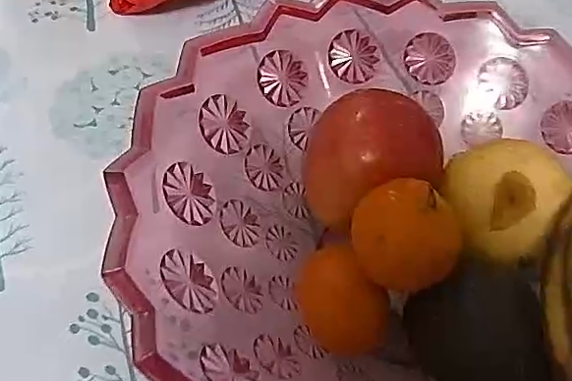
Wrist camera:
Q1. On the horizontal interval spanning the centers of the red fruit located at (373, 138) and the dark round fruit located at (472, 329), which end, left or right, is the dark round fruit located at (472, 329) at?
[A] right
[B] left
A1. A

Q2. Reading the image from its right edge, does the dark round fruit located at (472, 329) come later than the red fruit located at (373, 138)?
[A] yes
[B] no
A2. B

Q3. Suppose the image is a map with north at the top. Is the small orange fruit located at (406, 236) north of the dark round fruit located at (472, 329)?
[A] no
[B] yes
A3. B

